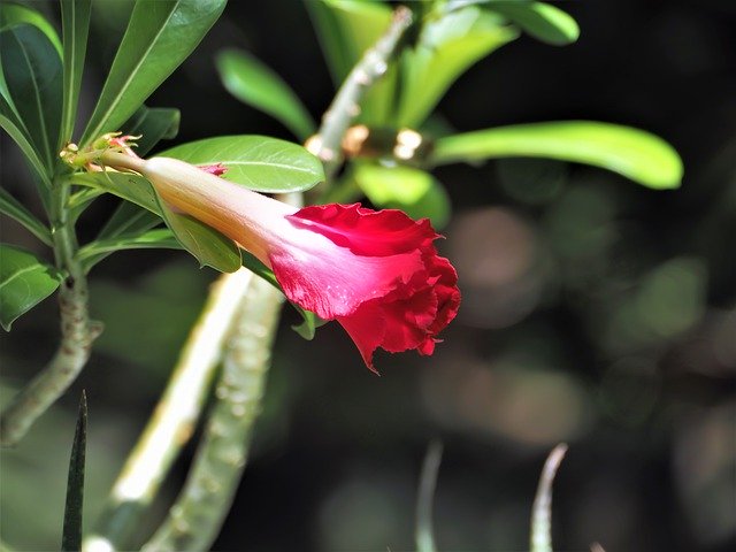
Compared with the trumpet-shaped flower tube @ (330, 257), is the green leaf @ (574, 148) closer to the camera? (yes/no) no
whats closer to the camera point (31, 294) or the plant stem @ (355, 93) point (31, 294)
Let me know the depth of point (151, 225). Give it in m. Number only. 0.287
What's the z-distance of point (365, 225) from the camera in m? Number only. 0.251
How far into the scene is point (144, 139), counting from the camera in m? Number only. 0.293
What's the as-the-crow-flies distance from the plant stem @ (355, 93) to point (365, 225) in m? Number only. 0.097
